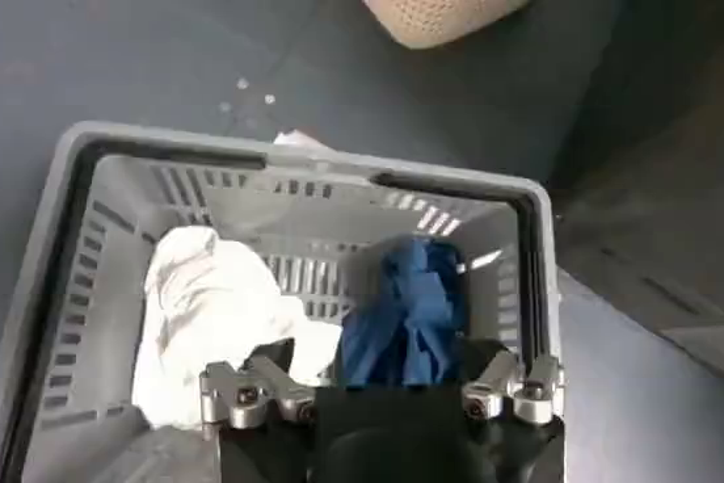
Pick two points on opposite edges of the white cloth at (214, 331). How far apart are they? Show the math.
Real size ≈ 18.9 cm
Edges: (145, 323), (336, 345)
Apparent size = √((336 - 145)² + (345 - 323)²) = 192 px
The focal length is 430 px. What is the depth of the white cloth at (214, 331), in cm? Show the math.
Distance from the camera = focal length × real size / apparent size = 430 × 18.9 / 192 = 42.3 cm
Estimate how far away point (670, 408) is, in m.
0.498
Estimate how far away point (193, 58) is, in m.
0.510
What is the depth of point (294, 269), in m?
0.470
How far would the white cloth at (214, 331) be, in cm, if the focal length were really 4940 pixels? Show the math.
Distance from the camera = focal length × real size / apparent size = 4940 × 18.9 / 192 = 486.3 cm
